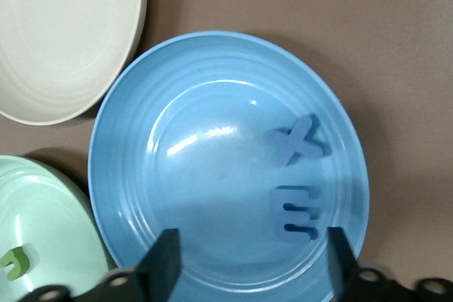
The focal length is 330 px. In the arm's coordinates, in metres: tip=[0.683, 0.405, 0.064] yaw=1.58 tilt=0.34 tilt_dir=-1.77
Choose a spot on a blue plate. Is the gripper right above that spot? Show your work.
Blue plate: pixel (184, 157)
Where the gripper would land: (286, 204)
Offset right in the picture: about -0.077 m
Offset up in the picture: about 0.028 m
Picture right, in the arm's axes = (cos(yaw), sin(yaw)) = (cos(1.58), sin(1.58)) = (-0.009, 1.000)
Picture up, in the arm's axes = (-sin(yaw), cos(yaw)) = (-1.000, -0.009)
Move = offset right * picture right + offset up * picture up = -0.077 * (-0.009, 1.000) + 0.028 * (-1.000, -0.009) = (-0.027, -0.077) m
Target = tip + move = (0.683, 0.405) + (-0.027, -0.077) = (0.656, 0.328) m
Length of the move = sqrt((-0.027)^2 + (-0.077)^2) = 0.082 m
Lined up (within 0.02 m)? 0.082 >= 0.02, so no
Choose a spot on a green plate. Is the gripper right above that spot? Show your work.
Green plate: pixel (45, 214)
Where the gripper would land: (286, 204)
Offset right in the picture: about -0.228 m
Offset up in the picture: about -0.031 m
Picture right, in the arm's axes = (cos(yaw), sin(yaw)) = (cos(1.58), sin(1.58)) = (-0.009, 1.000)
Picture up, in the arm's axes = (-sin(yaw), cos(yaw)) = (-1.000, -0.009)
Move = offset right * picture right + offset up * picture up = -0.228 * (-0.009, 1.000) + (-0.031) * (-1.000, -0.009) = (0.033, -0.228) m
Target = tip + move = (0.683, 0.405) + (0.033, -0.228) = (0.716, 0.177) m
Length of the move = sqrt(0.033^2 + (-0.228)^2) = 0.230 m
Lined up (within 0.02 m)? 0.230 >= 0.02, so no
